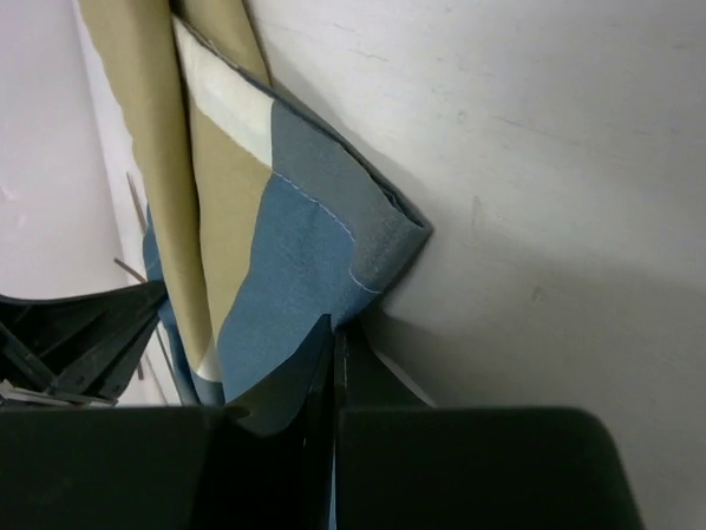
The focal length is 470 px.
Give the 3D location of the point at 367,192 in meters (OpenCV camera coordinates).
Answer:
(0.004, -0.017, 0.113)

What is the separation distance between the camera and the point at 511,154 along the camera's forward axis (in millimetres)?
79

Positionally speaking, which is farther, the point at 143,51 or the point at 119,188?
the point at 119,188

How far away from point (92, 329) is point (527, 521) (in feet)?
1.03

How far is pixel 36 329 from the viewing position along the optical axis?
0.29m

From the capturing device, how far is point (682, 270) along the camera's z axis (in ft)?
0.20

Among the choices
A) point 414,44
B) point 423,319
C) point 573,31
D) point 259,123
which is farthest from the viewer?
point 259,123

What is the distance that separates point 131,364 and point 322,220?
234 millimetres

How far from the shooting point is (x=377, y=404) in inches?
3.03

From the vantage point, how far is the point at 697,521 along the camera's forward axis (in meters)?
0.07

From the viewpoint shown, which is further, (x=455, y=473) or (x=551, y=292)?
(x=551, y=292)

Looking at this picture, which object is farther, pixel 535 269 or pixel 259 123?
pixel 259 123

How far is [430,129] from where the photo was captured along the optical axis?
94mm

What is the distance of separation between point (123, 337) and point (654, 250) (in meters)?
0.29

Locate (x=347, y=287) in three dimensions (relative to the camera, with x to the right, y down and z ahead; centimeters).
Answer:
(-0.1, 0.6, 12.5)

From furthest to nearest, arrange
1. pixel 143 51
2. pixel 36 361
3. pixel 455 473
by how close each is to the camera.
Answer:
pixel 36 361 > pixel 143 51 > pixel 455 473

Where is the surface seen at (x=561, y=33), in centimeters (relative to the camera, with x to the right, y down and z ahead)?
(3.0, -3.4, 6.7)

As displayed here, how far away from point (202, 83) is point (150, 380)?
0.64 m

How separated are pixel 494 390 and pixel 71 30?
62.7cm

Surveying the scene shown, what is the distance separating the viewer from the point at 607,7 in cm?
6.1

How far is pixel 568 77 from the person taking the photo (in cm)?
6.8

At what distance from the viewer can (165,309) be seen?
0.29 m
